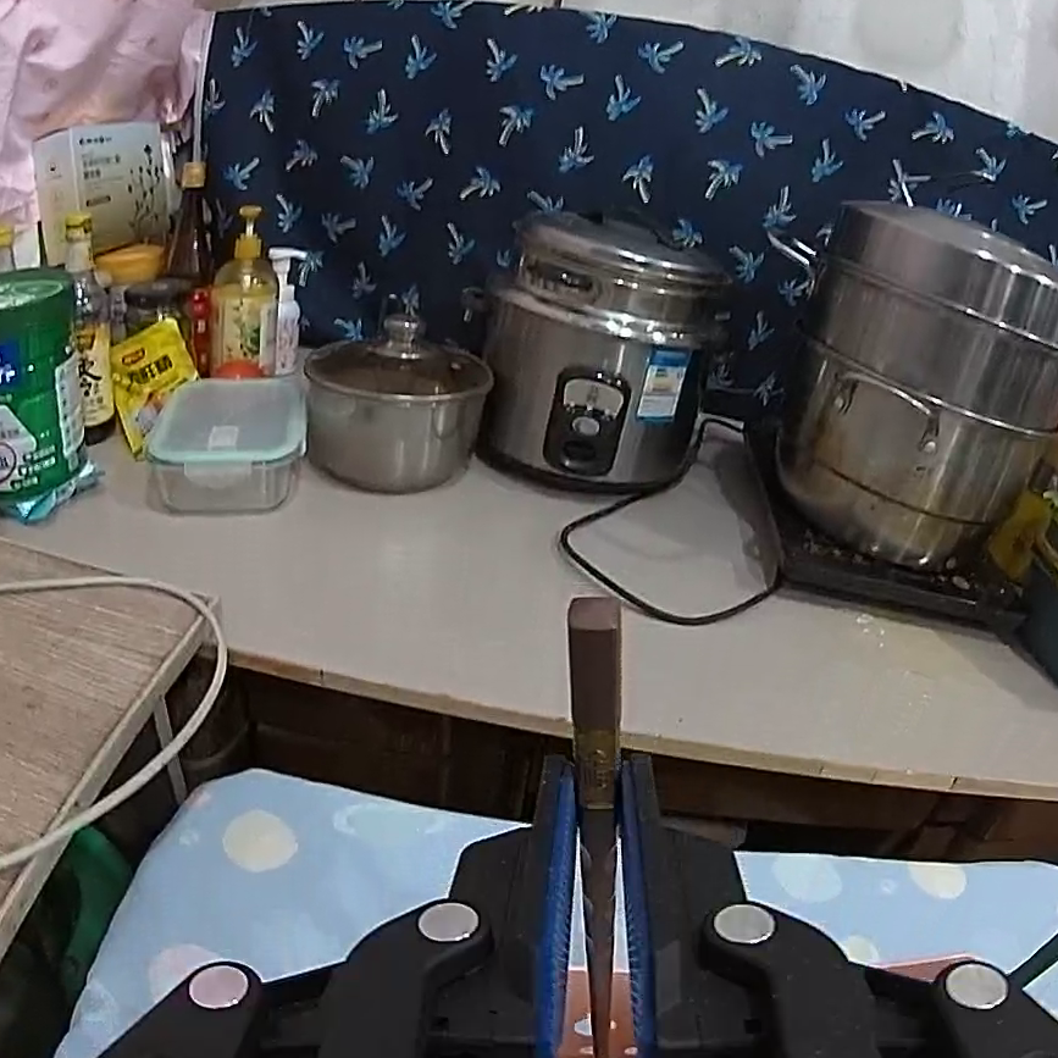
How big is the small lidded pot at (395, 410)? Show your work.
Actual span ≈ 17.5 cm
Opposite edges: (363, 491), (415, 316)
Apparent span = √((415 - 363)² + (491 - 316)²) = 183 px
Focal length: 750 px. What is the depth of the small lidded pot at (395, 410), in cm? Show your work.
Depth = focal length · actual span / apparent span = 750 · 17.5 / 183 = 71.7 cm
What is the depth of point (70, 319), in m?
0.500
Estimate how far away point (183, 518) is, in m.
0.594
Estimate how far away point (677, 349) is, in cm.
69.6
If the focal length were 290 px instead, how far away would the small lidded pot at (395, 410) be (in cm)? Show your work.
Depth = focal length · actual span / apparent span = 290 · 17.5 / 183 = 27.7 cm
